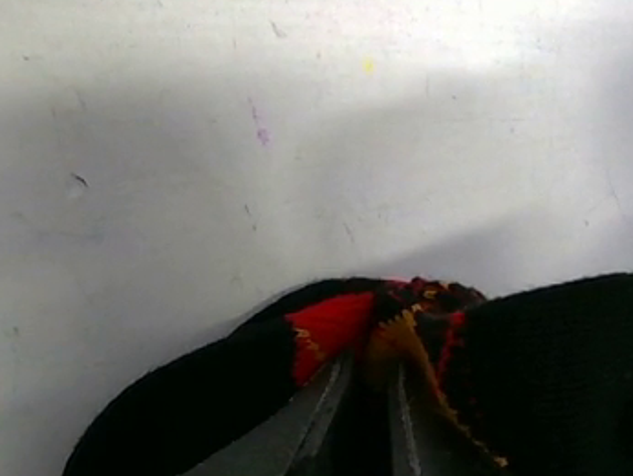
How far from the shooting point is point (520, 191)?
0.192m

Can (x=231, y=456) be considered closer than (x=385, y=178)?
Yes

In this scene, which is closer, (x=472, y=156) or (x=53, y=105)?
(x=53, y=105)

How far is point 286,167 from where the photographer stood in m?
0.148

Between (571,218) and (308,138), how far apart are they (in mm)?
97

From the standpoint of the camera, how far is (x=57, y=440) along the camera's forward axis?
122mm

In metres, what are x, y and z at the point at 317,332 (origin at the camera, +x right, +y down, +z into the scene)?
(0.000, 0.018, 0.134)

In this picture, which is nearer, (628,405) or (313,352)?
(628,405)

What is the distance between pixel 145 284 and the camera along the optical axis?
0.429ft

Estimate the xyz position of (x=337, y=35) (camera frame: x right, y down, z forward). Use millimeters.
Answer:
(5, -42, 154)

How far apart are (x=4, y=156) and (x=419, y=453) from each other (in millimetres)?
78

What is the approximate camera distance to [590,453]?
10.3 cm

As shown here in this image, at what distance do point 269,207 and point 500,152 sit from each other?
2.87 inches

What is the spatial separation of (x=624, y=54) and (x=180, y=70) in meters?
0.153

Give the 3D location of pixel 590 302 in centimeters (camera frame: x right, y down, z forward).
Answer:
(4.1, 1.0, 10.4)

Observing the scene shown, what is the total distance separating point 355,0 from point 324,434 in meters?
0.097

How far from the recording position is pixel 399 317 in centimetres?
12.9

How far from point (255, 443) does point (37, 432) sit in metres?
0.045

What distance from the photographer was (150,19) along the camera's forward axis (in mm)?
130

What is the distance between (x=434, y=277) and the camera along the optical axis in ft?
0.568

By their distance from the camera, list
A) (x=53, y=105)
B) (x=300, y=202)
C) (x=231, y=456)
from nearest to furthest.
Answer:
(x=231, y=456), (x=53, y=105), (x=300, y=202)

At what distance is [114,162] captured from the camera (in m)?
0.127

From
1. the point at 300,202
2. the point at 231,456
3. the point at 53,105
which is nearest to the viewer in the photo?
the point at 231,456
